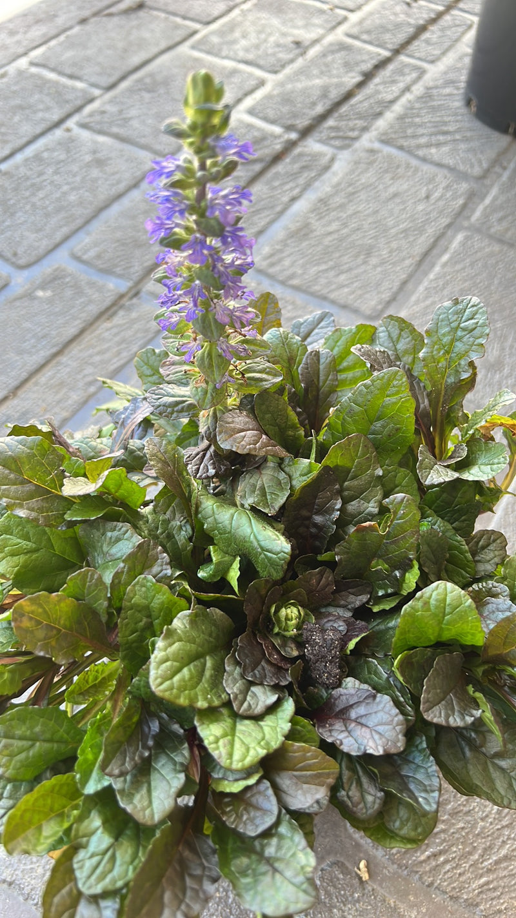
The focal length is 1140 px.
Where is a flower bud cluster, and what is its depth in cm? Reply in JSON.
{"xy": [204, 232], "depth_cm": 43.1}
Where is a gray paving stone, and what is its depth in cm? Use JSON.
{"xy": [365, 230], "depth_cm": 104.2}
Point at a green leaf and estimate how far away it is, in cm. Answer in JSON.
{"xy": [156, 778], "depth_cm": 45.9}
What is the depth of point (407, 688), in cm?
49.5
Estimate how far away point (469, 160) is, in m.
1.124
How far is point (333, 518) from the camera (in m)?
0.519
